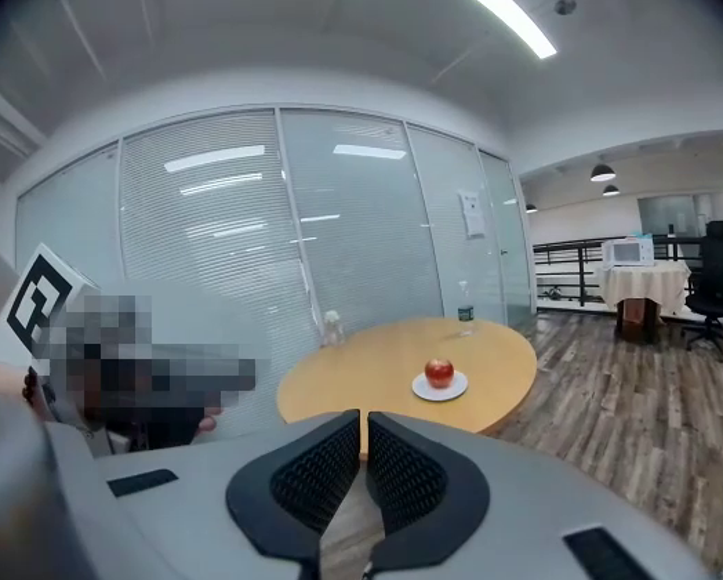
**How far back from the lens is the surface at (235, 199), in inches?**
The surface at (235, 199) sits about 42.5 inches away.

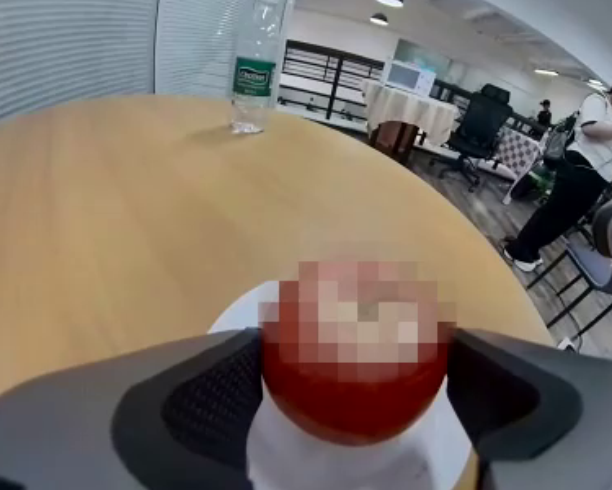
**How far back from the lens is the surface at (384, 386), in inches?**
The surface at (384, 386) sits about 2.5 inches away.

